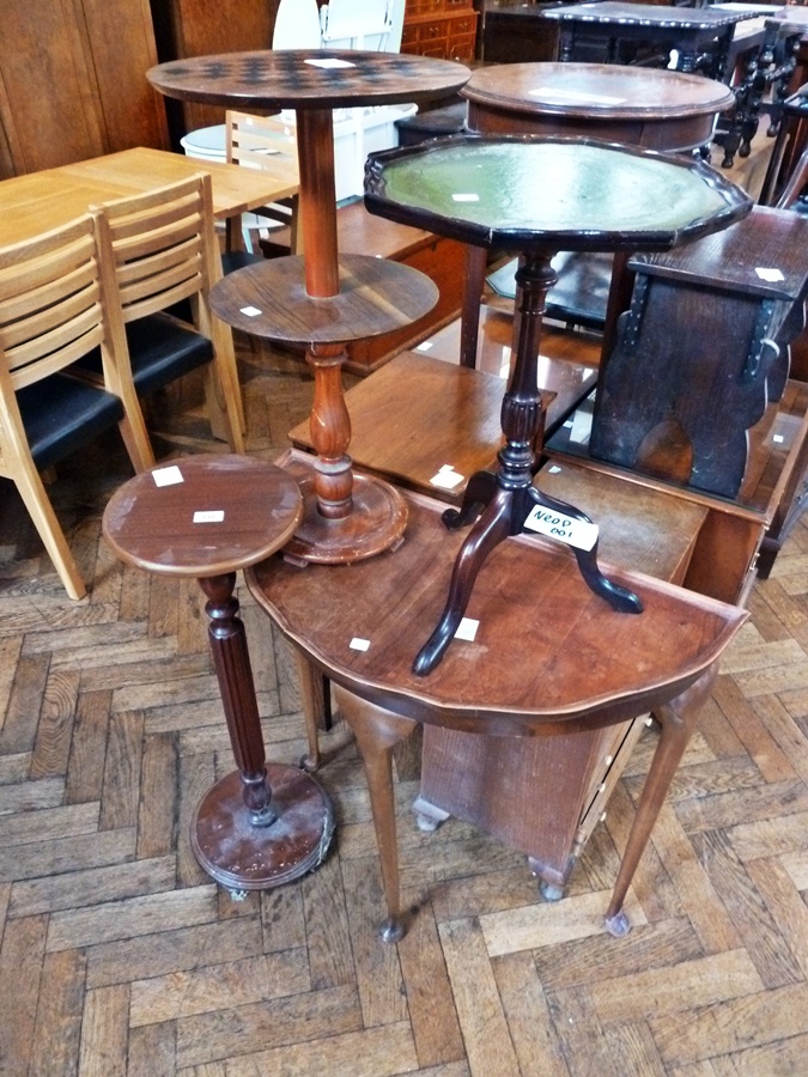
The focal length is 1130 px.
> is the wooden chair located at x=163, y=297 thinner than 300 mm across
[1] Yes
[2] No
[2] No
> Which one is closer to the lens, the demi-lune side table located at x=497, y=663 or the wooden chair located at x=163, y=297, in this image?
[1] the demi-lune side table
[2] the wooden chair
[1] the demi-lune side table
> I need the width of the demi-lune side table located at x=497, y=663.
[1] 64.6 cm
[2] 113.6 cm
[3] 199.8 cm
[1] 64.6 cm
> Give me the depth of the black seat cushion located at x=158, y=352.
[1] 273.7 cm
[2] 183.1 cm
[1] 273.7 cm
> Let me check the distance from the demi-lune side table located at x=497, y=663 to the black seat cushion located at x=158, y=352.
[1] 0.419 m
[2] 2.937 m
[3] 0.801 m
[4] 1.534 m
[4] 1.534 m
